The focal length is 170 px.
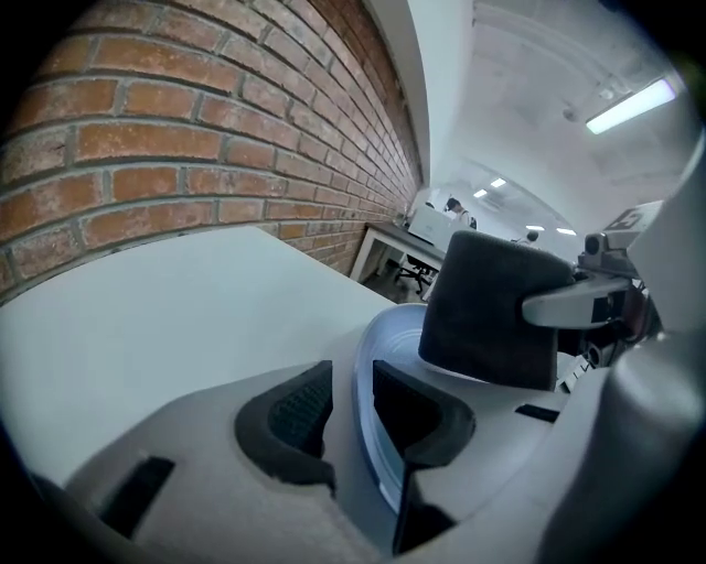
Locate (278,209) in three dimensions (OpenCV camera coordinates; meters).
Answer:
(-0.191, -0.186, 0.391)

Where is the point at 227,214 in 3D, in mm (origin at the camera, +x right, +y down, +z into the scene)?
(-251, -136, 277)

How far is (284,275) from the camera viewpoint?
22.9 centimetres

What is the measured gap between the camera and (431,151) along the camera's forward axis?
3.439 feet

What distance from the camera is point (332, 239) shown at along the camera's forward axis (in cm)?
73.4

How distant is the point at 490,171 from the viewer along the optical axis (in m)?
1.813

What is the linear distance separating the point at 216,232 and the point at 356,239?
0.798 metres

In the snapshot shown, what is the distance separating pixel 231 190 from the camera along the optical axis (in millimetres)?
256

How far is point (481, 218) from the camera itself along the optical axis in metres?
3.263

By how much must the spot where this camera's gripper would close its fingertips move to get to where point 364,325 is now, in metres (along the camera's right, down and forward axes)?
(0.007, 0.000, 0.090)

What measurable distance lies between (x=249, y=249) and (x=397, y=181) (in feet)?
4.111

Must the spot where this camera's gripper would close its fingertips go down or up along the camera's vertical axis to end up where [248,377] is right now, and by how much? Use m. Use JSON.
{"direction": "down", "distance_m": 0.020}

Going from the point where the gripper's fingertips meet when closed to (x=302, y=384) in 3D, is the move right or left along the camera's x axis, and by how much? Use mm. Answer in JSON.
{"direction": "left", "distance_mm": 32}

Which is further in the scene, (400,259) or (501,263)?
(400,259)

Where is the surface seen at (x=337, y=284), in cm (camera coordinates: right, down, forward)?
(-2.4, 0.5, 25.5)

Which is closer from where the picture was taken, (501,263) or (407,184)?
(501,263)

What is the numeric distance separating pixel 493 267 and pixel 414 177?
1958 mm

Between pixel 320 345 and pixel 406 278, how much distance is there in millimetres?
2647

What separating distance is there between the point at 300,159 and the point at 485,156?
2.875 meters

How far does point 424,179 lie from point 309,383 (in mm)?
2460

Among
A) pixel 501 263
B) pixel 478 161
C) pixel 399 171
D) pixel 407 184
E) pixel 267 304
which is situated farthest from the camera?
pixel 478 161

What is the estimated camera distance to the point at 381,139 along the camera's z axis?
2.055 feet

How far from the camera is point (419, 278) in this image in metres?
2.422

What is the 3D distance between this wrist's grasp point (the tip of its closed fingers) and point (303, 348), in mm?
66

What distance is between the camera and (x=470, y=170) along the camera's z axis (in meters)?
2.534

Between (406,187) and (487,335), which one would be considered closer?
(487,335)

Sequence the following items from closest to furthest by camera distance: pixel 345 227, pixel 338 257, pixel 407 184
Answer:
pixel 345 227 < pixel 338 257 < pixel 407 184
